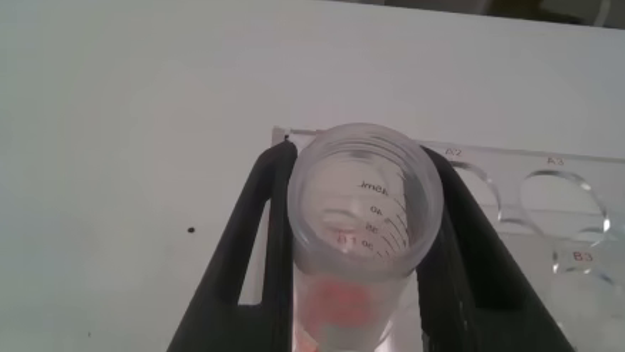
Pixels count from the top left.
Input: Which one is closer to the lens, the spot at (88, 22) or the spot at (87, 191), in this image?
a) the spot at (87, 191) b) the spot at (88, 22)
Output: a
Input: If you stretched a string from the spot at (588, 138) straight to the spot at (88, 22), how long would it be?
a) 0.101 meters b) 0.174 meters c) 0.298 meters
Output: c
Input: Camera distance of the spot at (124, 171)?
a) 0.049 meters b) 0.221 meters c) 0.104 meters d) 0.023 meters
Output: b
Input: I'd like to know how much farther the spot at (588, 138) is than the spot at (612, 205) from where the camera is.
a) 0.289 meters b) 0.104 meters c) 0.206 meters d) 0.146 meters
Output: b
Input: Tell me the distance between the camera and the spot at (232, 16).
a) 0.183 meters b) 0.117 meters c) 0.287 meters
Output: c
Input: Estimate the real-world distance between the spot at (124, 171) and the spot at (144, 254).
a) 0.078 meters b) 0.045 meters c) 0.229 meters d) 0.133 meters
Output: b
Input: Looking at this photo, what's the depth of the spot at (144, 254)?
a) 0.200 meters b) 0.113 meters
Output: a
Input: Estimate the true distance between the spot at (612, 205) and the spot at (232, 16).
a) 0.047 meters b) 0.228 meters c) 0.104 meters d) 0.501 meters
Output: b
